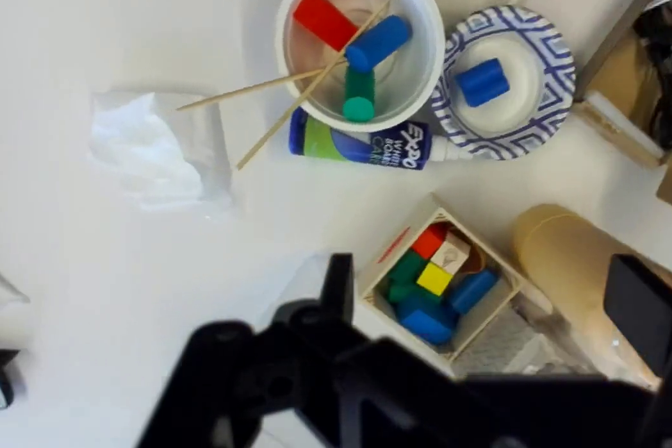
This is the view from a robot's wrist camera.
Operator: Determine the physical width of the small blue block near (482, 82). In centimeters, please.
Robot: 4.7
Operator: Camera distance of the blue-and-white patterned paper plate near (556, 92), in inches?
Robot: 19.8
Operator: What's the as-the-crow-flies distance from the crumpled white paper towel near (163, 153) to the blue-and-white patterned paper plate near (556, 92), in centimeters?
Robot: 42.1
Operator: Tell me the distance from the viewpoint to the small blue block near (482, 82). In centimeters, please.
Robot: 48.8
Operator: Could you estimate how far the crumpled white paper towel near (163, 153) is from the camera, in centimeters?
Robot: 49.4
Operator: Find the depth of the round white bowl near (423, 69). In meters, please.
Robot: 0.465
